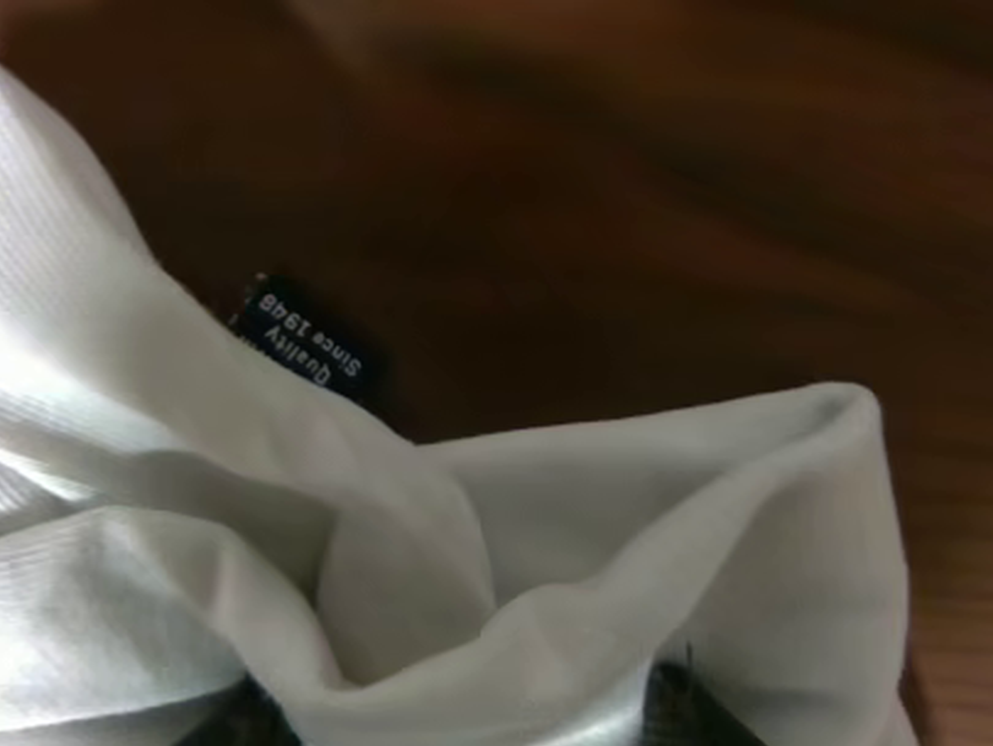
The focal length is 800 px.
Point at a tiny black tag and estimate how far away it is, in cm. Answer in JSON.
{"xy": [288, 330], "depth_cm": 8.6}
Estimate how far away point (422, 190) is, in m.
0.081
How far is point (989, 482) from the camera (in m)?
0.093
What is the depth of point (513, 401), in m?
0.089
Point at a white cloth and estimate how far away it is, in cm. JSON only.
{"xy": [52, 519], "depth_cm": 9.0}
